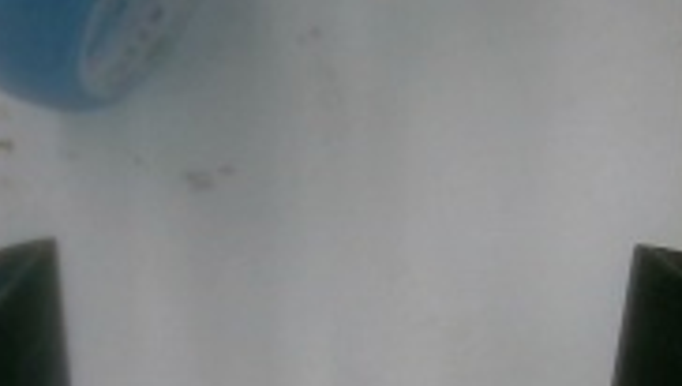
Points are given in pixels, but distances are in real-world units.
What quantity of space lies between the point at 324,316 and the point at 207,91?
3.29 inches

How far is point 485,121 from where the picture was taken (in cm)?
27.5

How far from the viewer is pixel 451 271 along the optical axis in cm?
27.5

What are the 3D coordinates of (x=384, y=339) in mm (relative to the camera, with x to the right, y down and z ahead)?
(14, 50, 274)

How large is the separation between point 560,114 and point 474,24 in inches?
1.60

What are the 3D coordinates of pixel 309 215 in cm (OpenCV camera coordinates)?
(-1.1, 0.8, 27.1)

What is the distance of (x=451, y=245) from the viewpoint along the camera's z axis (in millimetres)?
275

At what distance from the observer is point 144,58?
0.756ft

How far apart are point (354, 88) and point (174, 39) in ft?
0.197

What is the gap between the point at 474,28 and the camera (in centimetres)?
27.3

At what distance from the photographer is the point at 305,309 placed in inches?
10.69

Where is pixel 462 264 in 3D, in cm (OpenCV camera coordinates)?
(4.0, 2.4, 27.5)

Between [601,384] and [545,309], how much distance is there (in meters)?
0.033

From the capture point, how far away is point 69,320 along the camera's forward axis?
0.265 m

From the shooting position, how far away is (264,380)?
271mm

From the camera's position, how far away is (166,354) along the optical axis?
0.268 metres

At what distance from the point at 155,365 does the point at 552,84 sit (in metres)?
0.161

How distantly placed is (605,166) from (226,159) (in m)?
0.124
